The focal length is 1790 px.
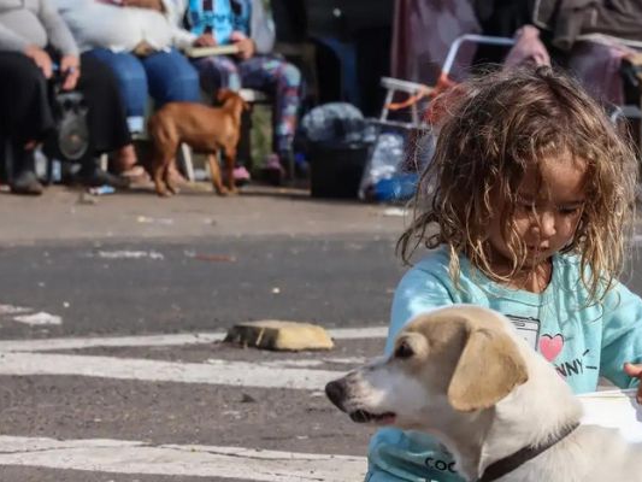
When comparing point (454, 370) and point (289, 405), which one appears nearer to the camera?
point (454, 370)

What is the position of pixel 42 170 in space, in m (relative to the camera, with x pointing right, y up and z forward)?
(-2.41, 0.61, 15.51)

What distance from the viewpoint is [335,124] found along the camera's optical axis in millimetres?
14984

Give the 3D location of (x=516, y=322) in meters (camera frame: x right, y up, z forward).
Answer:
(0.45, -0.19, 4.08)

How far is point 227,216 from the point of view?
1328 centimetres

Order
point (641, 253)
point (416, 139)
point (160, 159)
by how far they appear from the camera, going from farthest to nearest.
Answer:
point (160, 159), point (641, 253), point (416, 139)

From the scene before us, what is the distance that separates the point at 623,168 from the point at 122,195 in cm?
1058

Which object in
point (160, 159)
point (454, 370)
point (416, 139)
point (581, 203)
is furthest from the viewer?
point (160, 159)

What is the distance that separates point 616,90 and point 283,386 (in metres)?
8.32

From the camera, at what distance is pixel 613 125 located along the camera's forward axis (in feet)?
14.0

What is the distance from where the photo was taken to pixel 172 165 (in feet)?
50.6

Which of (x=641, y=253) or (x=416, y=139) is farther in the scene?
(x=641, y=253)

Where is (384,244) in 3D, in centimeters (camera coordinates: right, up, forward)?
(42, -2, 1168)

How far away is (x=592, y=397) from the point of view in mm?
3736

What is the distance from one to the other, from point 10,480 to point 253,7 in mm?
10906

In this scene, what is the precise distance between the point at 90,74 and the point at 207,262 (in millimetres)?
3701

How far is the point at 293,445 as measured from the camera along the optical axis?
579cm

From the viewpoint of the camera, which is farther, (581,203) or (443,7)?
(443,7)

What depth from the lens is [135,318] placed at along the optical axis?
846 centimetres

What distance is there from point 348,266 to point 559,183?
21.0 feet

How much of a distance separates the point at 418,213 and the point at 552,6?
10413mm

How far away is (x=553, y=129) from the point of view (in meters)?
4.08

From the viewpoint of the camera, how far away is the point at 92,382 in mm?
6800
